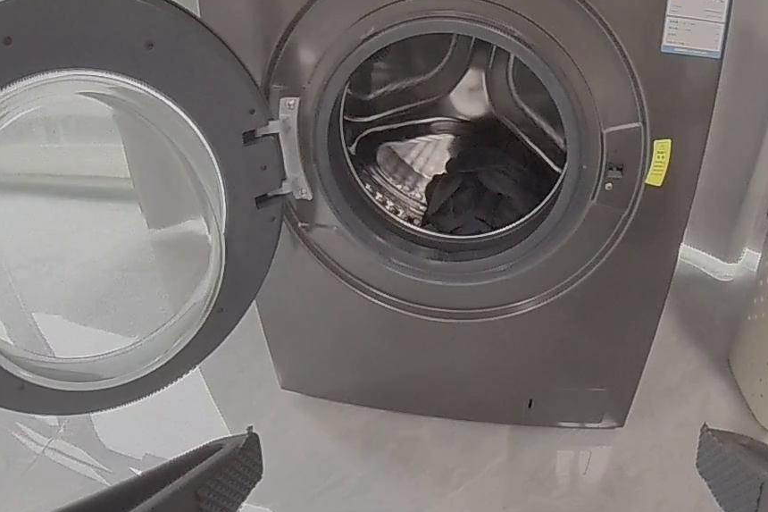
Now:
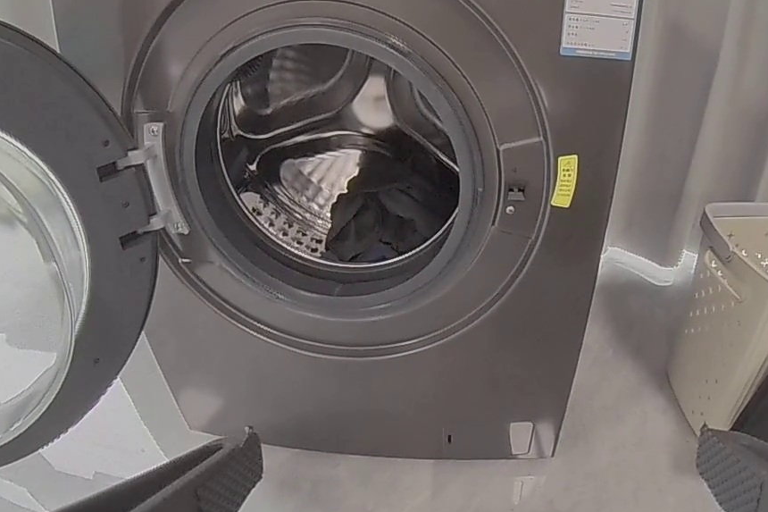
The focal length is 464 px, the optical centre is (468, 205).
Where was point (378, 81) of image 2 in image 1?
[477, 74]
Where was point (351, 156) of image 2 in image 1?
[444, 141]
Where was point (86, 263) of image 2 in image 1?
[223, 219]
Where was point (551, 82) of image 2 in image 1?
[651, 75]
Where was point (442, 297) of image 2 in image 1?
[541, 264]
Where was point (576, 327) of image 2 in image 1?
[655, 304]
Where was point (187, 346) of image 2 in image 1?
[295, 305]
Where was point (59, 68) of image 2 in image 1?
[213, 41]
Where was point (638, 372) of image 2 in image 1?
[700, 357]
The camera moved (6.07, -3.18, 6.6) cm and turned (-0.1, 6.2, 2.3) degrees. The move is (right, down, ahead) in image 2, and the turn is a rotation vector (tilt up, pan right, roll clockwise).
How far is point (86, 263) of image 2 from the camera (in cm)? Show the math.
Same point in image 1: (223, 219)
Lens distortion: too large to triangulate
Estimated depth ≈ 38.0 cm
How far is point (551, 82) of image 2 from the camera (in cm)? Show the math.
Same point in image 1: (651, 75)
Lens distortion: too large to triangulate
Estimated depth ≈ 40.3 cm
